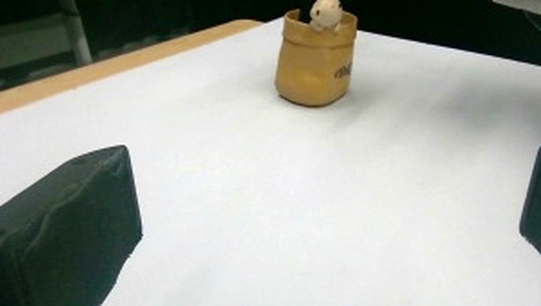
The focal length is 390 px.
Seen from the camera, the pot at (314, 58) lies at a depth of 36.8 centimeters.
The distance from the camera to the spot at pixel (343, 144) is 33.4 centimeters.
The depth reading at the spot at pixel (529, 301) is 19.4 centimeters.
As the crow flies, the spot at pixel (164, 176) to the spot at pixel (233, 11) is 117.2 centimeters.
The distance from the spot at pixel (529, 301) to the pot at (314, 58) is 26.2 centimeters.
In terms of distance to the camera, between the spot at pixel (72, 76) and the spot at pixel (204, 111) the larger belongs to the spot at pixel (72, 76).
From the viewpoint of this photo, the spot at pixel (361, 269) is 21.6 centimeters away.
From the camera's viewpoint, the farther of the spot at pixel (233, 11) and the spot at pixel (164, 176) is the spot at pixel (233, 11).
